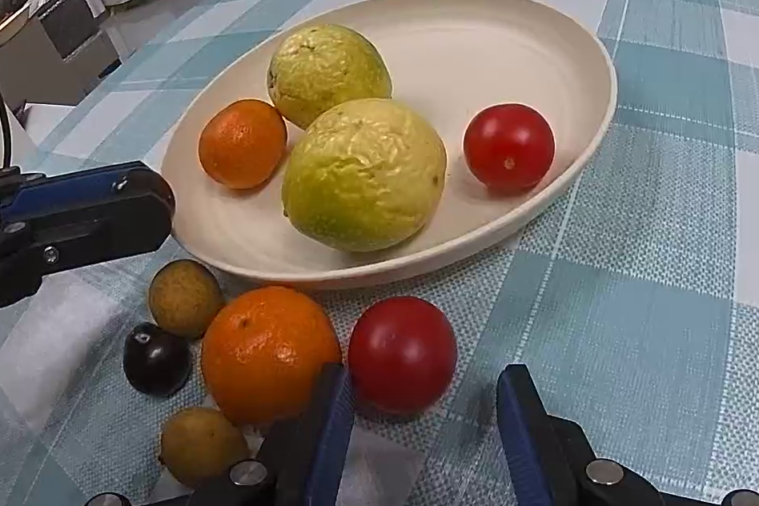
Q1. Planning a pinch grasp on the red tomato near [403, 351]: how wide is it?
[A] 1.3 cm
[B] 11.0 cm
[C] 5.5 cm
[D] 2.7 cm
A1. D

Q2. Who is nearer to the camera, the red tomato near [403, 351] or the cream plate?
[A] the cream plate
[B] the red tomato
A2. B

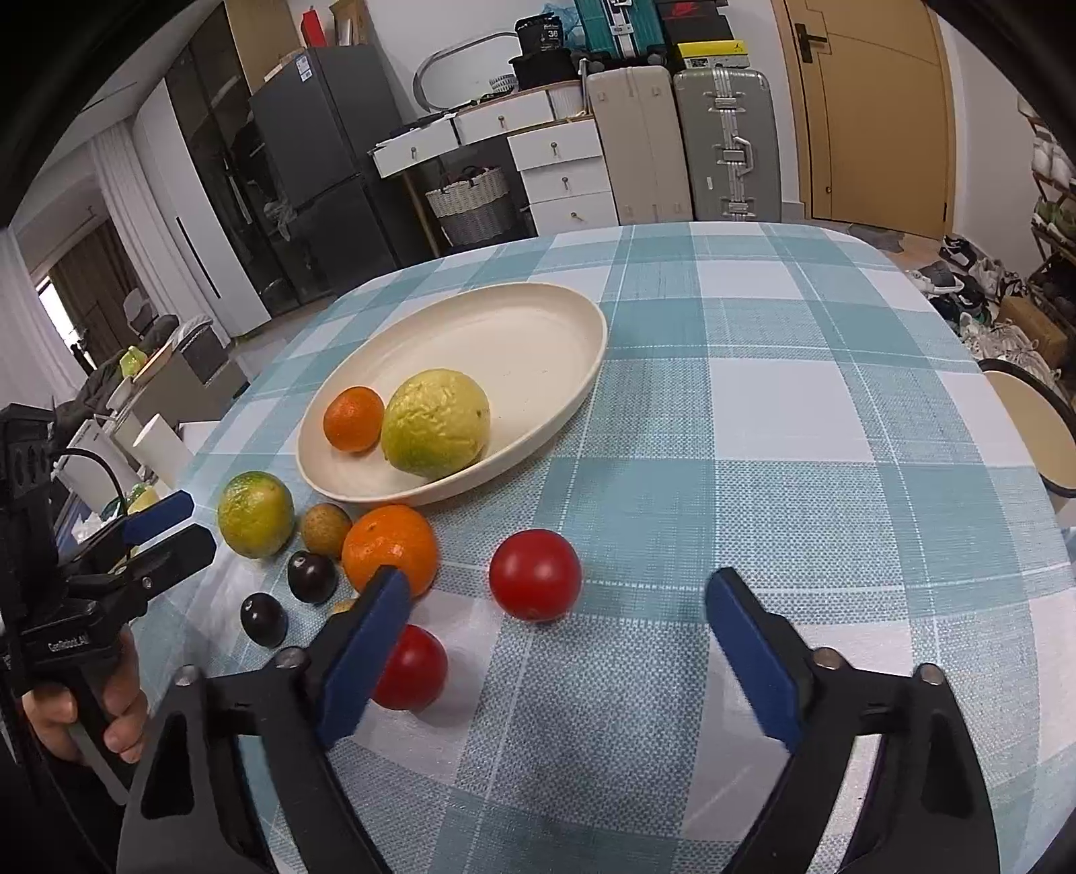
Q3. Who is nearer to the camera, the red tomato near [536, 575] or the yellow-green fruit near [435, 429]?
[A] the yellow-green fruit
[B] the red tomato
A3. B

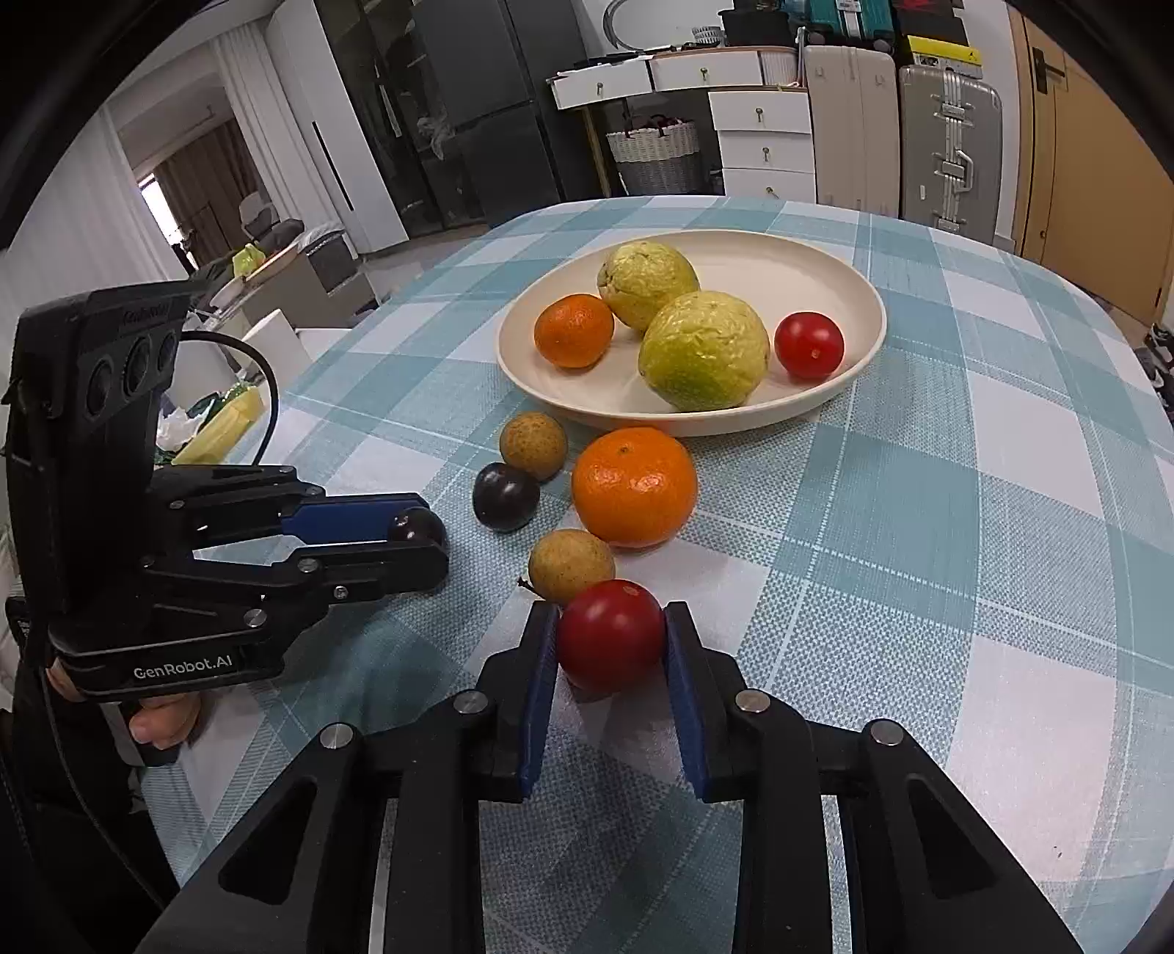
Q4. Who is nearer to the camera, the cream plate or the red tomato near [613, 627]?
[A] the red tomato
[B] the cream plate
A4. A

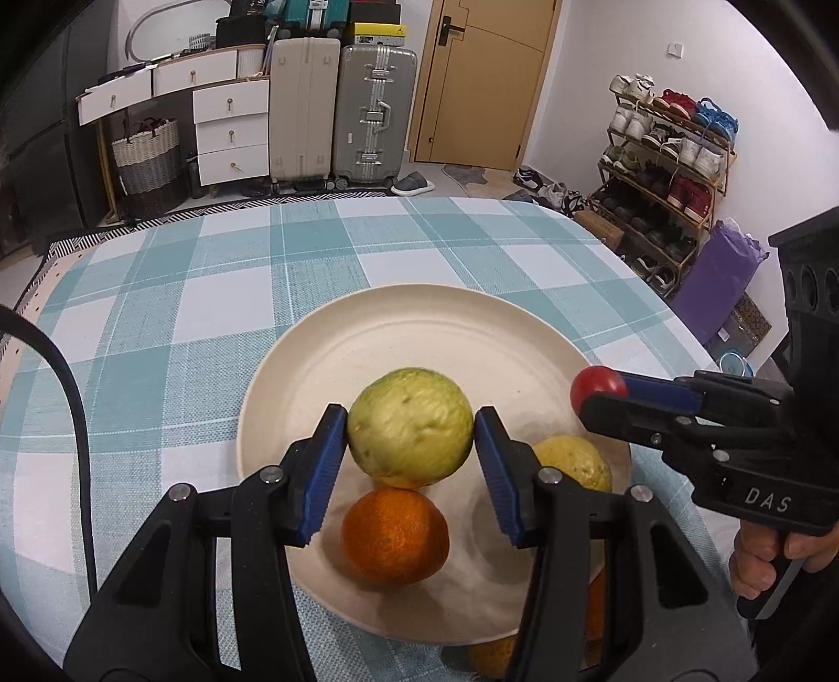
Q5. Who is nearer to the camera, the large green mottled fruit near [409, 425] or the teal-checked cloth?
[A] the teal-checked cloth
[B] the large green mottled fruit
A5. B

